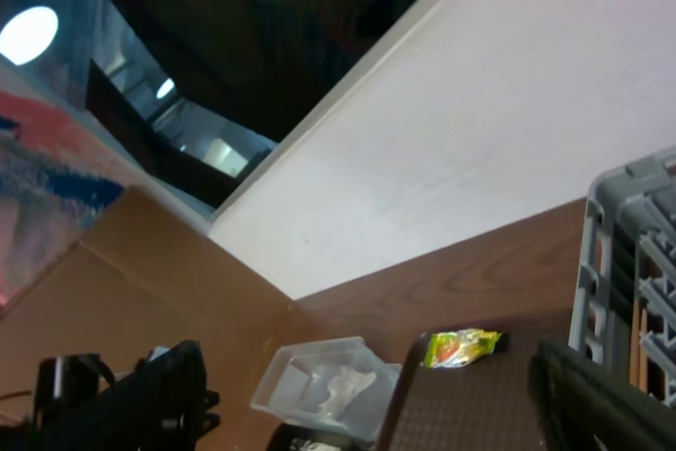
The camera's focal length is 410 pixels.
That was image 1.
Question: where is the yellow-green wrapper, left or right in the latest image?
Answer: right

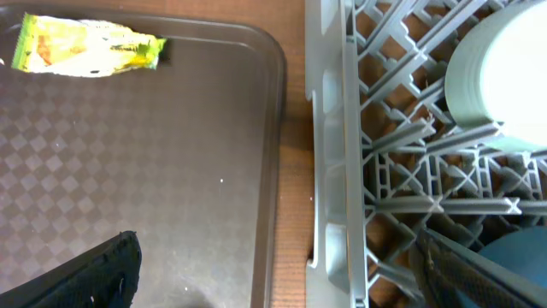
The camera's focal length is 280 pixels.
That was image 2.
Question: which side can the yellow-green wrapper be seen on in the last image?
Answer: left

